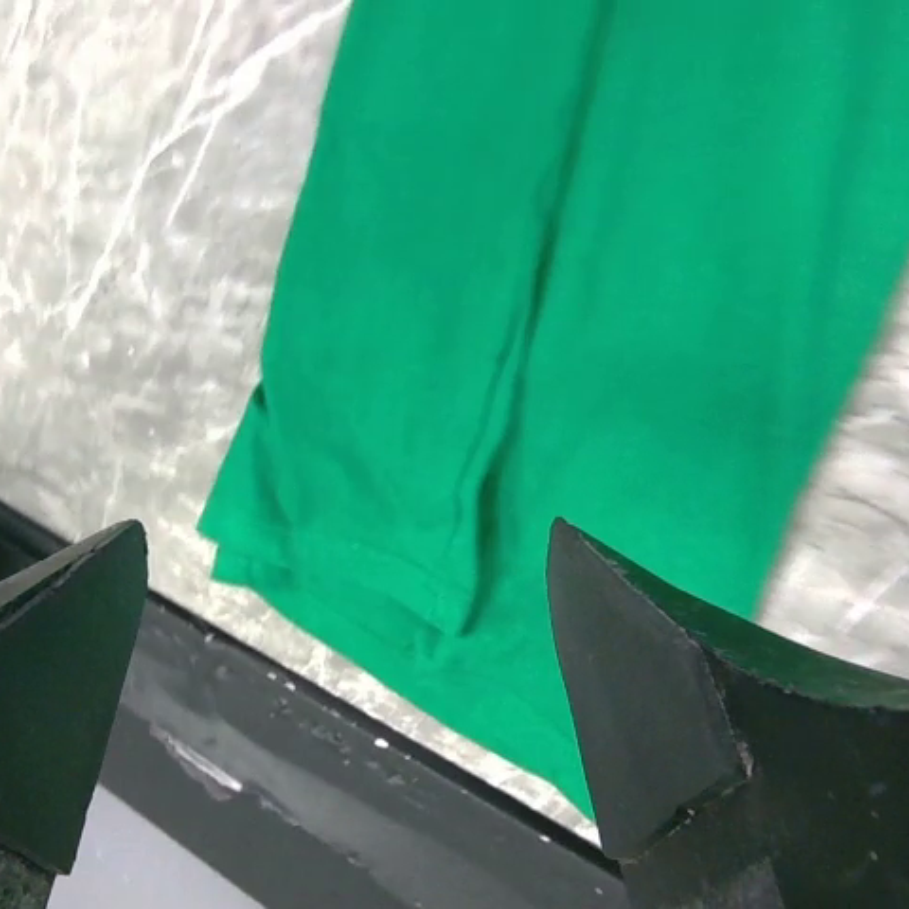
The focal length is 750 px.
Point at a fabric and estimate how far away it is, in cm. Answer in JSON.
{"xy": [601, 245], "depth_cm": 27.2}
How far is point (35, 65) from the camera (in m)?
0.41
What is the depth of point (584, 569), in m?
0.12
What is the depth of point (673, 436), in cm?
26.3
